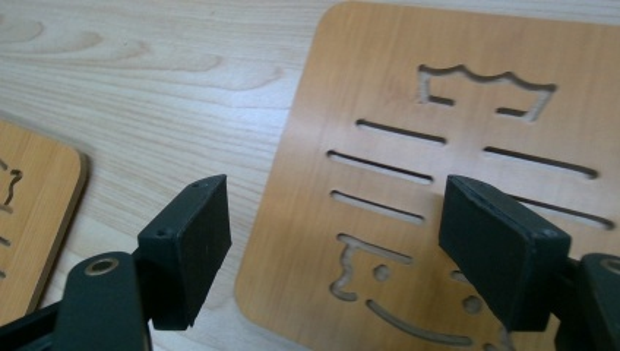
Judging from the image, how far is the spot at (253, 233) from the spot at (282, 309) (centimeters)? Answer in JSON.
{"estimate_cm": 3.3}
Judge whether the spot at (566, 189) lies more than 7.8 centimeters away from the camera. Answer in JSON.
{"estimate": true}
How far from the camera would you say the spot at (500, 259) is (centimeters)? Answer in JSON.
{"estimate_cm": 6.9}
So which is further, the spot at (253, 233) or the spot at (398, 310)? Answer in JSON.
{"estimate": "spot at (253, 233)"}
